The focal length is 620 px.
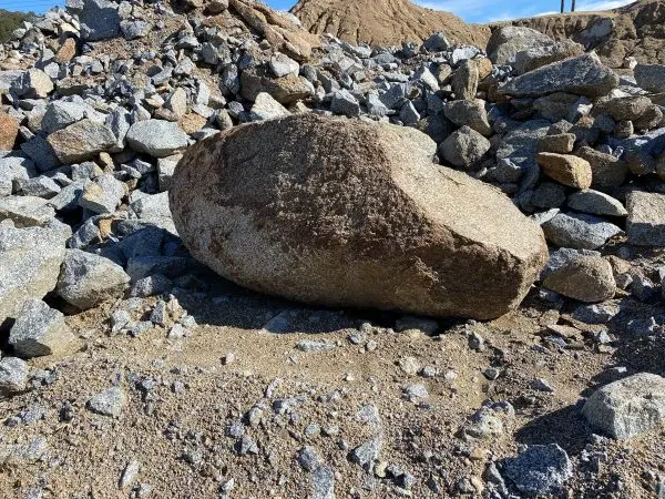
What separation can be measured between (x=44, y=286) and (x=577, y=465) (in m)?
2.96

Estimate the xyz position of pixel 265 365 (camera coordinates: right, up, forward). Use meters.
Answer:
(-0.34, -0.58, 3.12)

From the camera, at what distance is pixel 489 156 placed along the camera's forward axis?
598cm

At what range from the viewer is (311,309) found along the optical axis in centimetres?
362

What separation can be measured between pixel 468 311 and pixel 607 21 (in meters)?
18.7

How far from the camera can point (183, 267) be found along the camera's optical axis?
4145 mm

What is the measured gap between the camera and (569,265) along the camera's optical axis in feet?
12.4

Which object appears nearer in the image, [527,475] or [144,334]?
[527,475]

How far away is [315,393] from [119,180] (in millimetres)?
3886

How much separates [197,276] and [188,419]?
1489 mm

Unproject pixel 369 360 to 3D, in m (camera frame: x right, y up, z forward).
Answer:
(0.19, -0.57, 3.18)

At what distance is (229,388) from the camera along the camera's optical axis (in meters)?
2.88

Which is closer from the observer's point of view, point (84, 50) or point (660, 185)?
point (660, 185)

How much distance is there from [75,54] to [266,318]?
6316mm

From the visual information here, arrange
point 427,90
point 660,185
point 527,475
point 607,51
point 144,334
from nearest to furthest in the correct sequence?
point 527,475, point 144,334, point 660,185, point 427,90, point 607,51

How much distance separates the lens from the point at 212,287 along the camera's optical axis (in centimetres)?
397

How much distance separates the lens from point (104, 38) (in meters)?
8.34

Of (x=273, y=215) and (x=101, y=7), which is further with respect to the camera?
(x=101, y=7)

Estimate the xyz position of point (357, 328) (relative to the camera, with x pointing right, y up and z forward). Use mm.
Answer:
(138, -439, 3438)

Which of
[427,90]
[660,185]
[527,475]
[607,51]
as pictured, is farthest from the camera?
[607,51]

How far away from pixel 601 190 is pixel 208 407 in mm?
3721

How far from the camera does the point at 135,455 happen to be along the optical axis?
2.59 meters

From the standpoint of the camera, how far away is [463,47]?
8977mm
